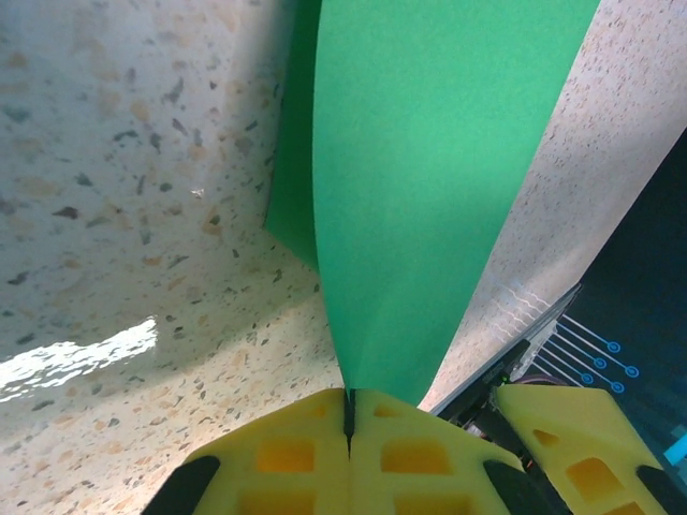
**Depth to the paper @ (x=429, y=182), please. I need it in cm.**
Close to 10.6cm.

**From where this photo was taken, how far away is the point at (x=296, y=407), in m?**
About 0.078m from the camera.

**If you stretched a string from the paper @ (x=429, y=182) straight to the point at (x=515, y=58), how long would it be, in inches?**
Roughly 1.5in.

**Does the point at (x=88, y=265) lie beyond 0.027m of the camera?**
yep

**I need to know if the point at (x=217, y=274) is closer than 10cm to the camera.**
yep

